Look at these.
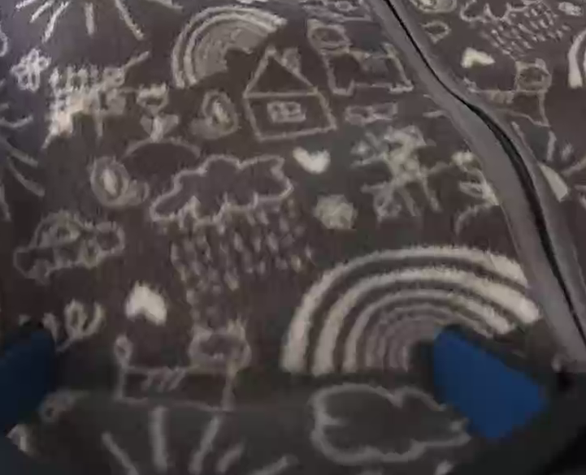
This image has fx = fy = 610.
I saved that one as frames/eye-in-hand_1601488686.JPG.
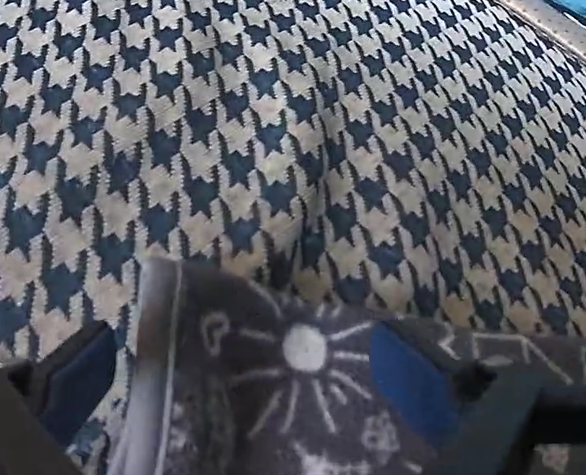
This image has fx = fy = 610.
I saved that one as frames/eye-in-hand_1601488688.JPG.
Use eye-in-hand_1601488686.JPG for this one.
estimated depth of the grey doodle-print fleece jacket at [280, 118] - 0.190 m
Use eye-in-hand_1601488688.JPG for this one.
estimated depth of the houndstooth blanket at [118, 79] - 0.248 m
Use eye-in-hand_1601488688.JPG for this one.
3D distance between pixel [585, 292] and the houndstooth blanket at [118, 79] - 0.234 m
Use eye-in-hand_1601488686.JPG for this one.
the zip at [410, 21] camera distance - 0.221 m
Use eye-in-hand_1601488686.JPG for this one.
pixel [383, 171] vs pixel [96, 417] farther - Pixel [383, 171]
